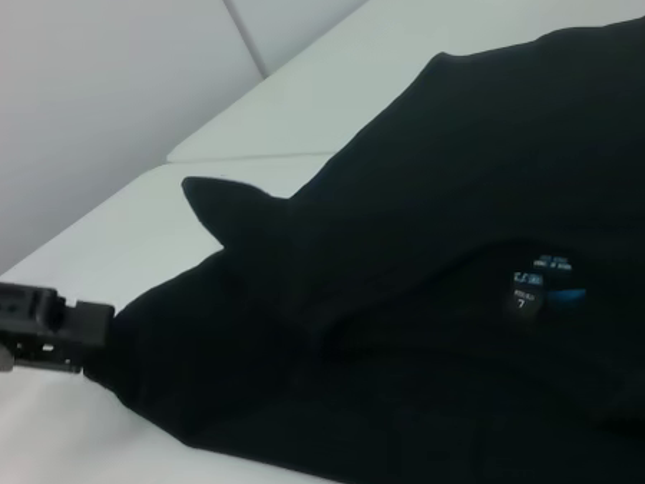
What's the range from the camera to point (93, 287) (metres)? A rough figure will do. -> Around 0.68 m.
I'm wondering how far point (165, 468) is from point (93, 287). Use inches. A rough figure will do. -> Estimated: 11 in.
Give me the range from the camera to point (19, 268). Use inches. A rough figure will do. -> Close to 32 in.
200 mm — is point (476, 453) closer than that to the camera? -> no
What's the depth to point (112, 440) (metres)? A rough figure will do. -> About 0.46 m from the camera.
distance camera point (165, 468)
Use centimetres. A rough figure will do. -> Depth: 42 cm.
